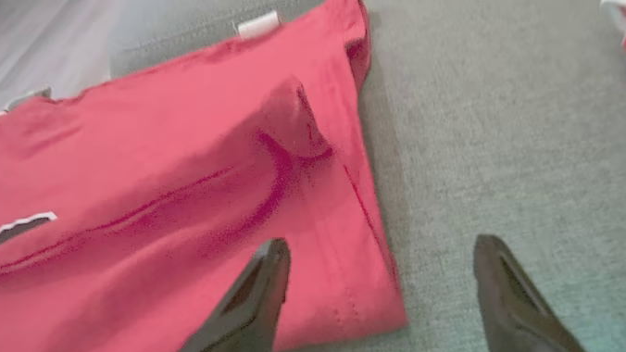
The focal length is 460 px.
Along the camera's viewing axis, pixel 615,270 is 111mm out.
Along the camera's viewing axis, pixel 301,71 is 221mm out.
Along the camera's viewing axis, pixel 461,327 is 116mm out.
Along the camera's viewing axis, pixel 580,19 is 196mm out.
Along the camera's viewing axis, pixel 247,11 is 472mm out.
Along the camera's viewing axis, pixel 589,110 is 154mm out.
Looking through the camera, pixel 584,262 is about 116mm away.
